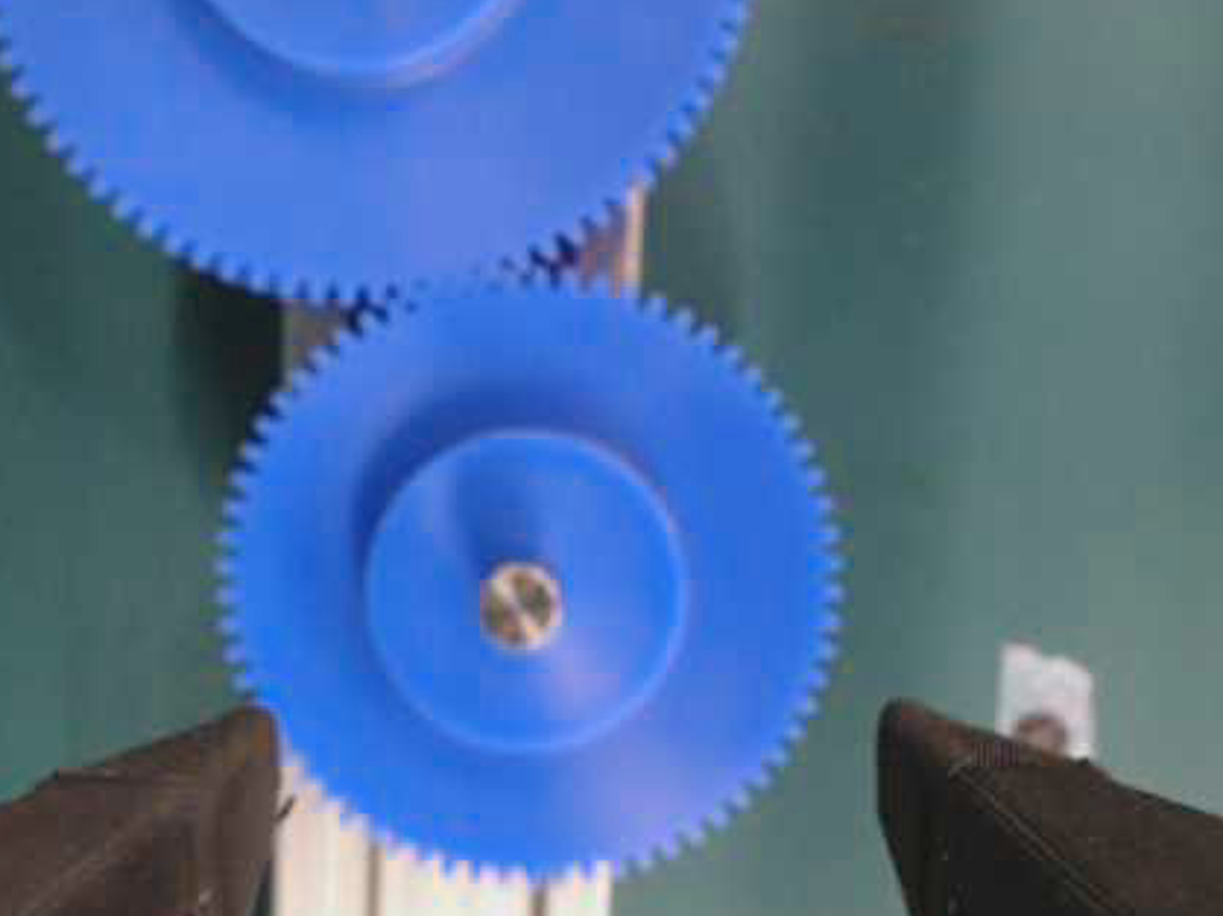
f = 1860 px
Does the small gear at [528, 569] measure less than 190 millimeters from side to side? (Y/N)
Y
